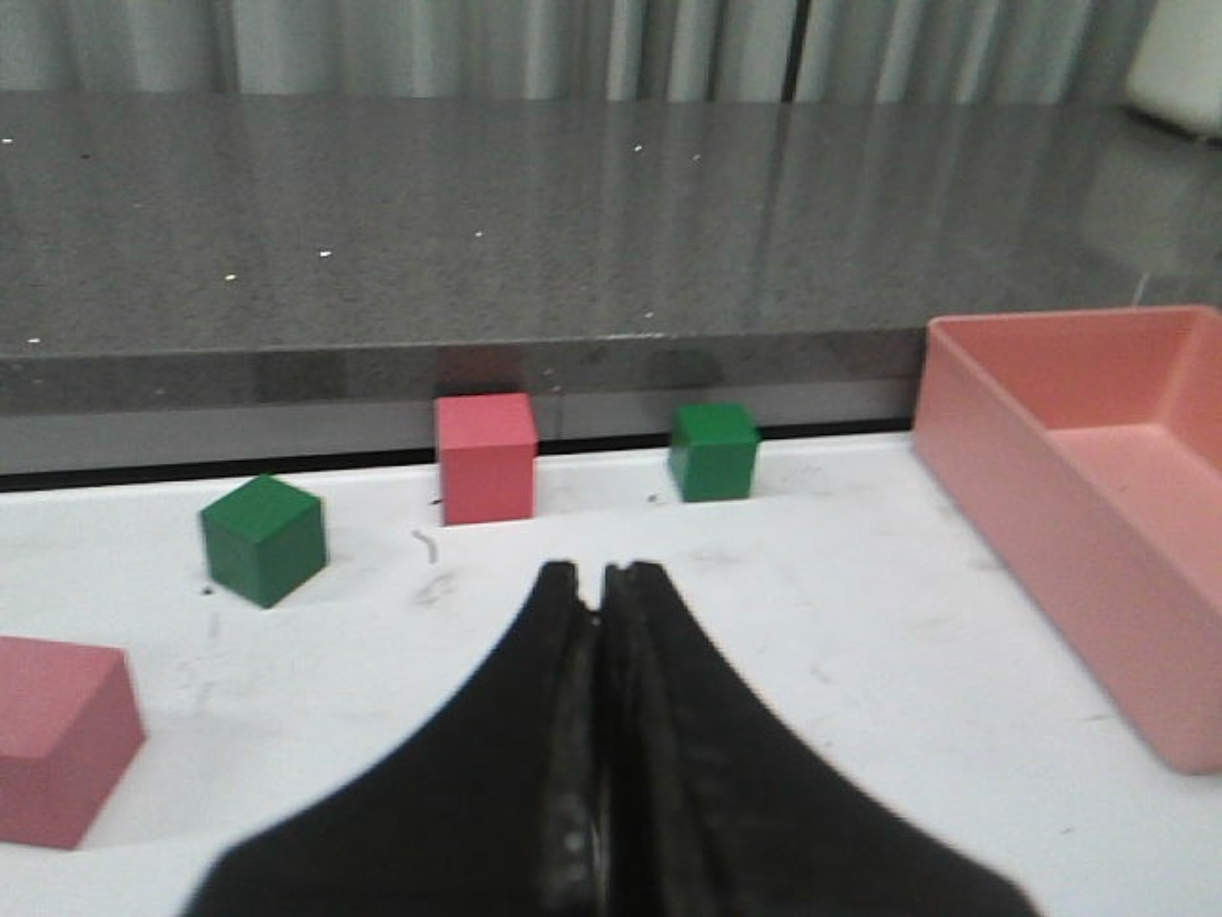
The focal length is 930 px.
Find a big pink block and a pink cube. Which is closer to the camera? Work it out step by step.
Big pink block: pixel (69, 721), depth ≈ 38.4 cm
Pink cube: pixel (485, 430), depth ≈ 58.7 cm
Comparison: 38.4 < 58.7
Answer: big pink block
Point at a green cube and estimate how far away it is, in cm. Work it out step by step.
Location: (264, 543)
Opposite edges: (210, 573), (321, 506)
Span in pixels = sqrt((321 - 210)^2 + (573 - 506)^2) = 130 px
Real span ≈ 7.3 cm
Distance = focal length * real span / span in pixels = 930 * 7.3 / 130 = 52.2 cm
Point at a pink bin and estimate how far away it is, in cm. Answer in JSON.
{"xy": [1072, 425], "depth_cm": 74.0}
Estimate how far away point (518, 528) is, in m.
0.603
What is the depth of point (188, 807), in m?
0.421
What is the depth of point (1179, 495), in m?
0.672
